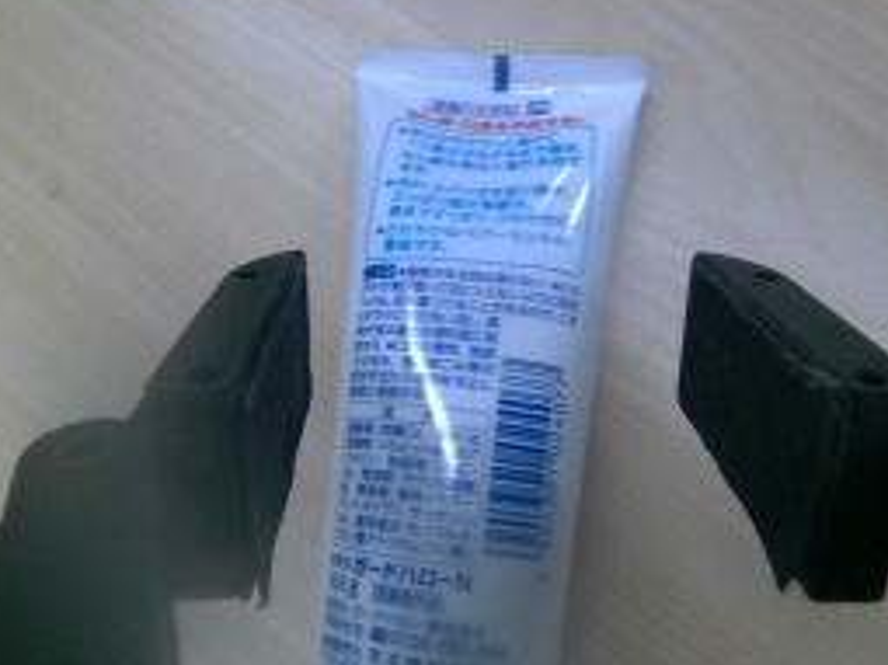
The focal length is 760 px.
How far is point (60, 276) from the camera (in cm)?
17.6
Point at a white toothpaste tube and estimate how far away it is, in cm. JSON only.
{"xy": [496, 130], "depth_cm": 15.3}
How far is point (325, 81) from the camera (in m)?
0.173
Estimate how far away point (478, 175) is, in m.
0.149
